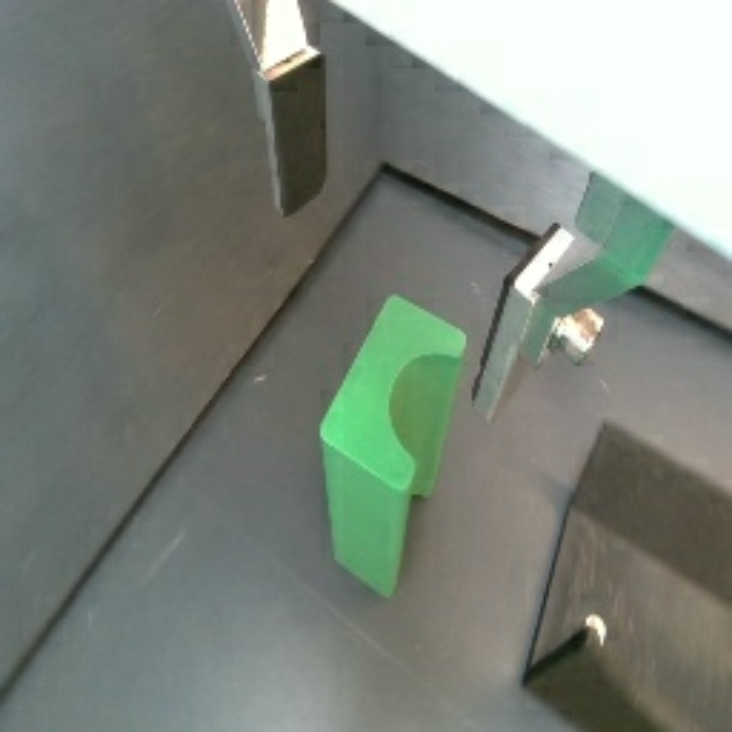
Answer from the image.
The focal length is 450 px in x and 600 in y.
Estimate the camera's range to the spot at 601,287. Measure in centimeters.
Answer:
9.7
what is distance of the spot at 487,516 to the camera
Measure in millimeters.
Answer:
252
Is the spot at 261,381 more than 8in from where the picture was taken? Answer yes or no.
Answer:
yes
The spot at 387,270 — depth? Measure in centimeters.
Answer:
33.7
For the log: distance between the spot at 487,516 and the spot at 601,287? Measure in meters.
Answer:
0.173
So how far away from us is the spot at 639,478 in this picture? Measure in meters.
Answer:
0.231
